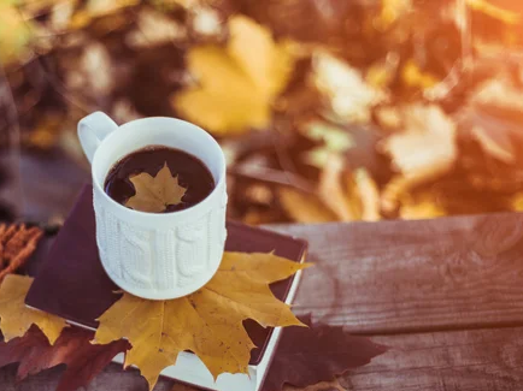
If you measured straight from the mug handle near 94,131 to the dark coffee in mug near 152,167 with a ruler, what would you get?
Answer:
4.4 cm
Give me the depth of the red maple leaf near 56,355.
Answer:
68.4 cm
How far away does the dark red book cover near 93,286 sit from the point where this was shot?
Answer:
68.6 cm
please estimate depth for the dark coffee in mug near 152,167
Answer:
65.1 cm
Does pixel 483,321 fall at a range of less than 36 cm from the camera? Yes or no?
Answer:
no
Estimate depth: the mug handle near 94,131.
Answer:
65.1 cm
